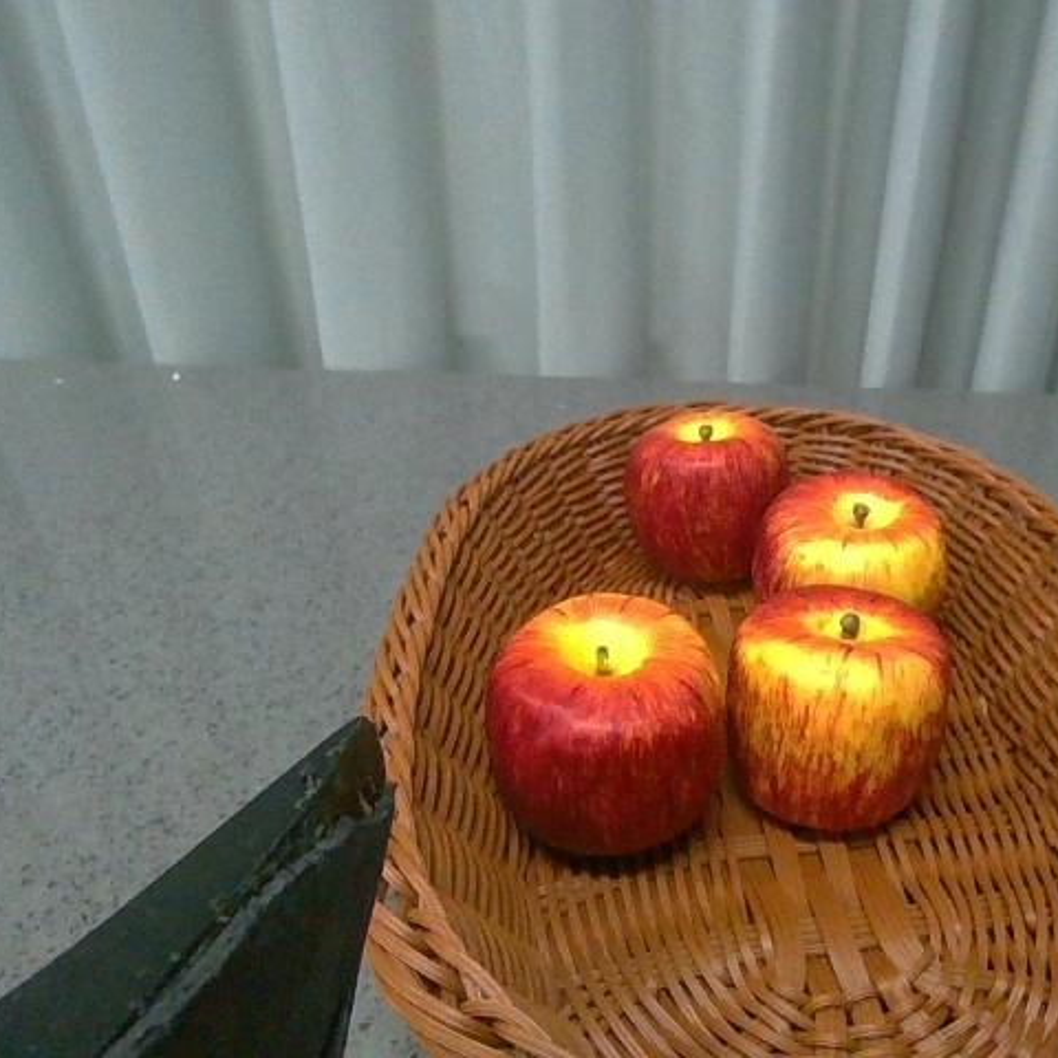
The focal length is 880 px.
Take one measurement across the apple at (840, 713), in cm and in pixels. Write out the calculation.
Real size ≈ 7.4 cm
Edge pixels: (840, 585), (840, 832)
Size in pixels = 832 − 585 = 247 px
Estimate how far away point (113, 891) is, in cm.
25.9
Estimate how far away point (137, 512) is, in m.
0.465
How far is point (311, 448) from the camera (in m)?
0.540
